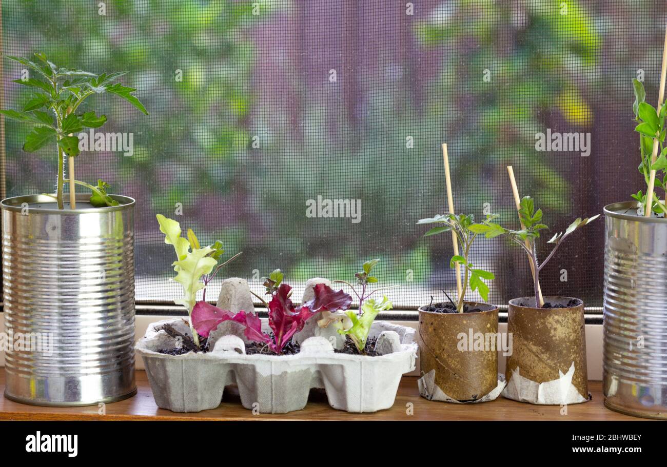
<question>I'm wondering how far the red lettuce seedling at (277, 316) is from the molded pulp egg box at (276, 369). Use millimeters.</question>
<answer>32</answer>
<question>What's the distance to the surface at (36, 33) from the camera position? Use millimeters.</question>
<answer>741</answer>
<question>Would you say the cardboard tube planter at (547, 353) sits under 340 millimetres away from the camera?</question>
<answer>nope</answer>
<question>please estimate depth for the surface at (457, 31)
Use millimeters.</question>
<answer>712</answer>
